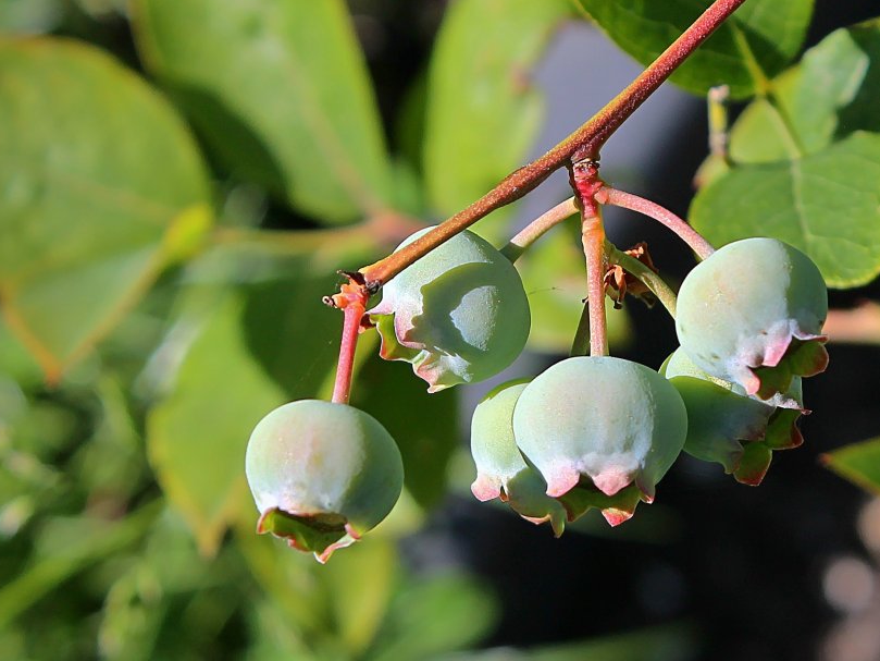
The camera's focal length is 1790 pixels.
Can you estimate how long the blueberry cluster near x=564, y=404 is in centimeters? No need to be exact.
4

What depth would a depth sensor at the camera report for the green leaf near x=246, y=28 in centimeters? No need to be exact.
18

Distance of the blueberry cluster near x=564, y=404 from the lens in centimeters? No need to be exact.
11

